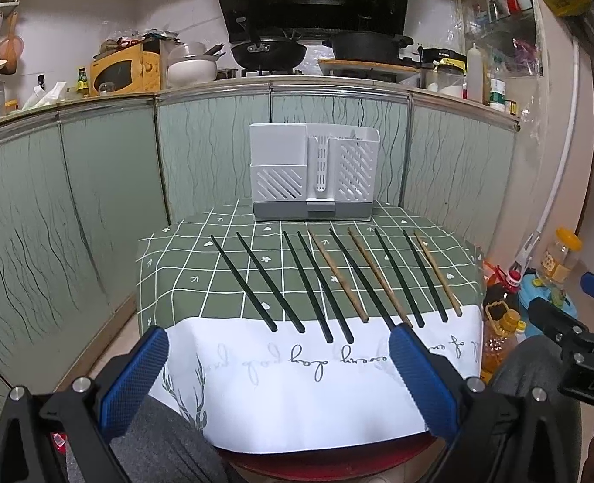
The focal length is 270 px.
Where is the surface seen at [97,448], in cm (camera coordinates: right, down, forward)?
(-4.6, 4.8, 3.5)

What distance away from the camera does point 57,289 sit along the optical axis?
1.589 feet

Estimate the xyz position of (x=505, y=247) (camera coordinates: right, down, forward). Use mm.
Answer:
(785, 9, 784)

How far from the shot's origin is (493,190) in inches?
30.67

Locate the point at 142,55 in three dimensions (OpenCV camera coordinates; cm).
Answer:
(-67.9, -86.9, 85.5)

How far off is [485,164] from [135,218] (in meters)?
1.253

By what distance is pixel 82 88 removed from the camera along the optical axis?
833 millimetres

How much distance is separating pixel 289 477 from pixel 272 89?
3.106 ft

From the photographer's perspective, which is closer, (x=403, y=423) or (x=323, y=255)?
(x=403, y=423)

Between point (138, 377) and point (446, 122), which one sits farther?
point (446, 122)

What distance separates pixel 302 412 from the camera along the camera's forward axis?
0.631 feet

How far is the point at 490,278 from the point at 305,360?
0.712 meters

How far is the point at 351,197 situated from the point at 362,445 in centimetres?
42.2

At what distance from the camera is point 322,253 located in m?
0.411

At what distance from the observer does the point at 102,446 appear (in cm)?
3.6

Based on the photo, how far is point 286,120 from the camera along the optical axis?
2.649 ft

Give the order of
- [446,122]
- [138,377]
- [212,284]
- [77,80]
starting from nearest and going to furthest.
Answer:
1. [138,377]
2. [212,284]
3. [446,122]
4. [77,80]

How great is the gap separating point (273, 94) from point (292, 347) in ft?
2.561

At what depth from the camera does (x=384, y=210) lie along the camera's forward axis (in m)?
0.601

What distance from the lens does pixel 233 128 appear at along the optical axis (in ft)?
2.752

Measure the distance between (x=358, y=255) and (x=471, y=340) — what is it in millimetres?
218

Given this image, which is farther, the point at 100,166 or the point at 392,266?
the point at 100,166

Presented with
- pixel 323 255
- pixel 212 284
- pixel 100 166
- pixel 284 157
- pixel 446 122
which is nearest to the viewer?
pixel 212 284
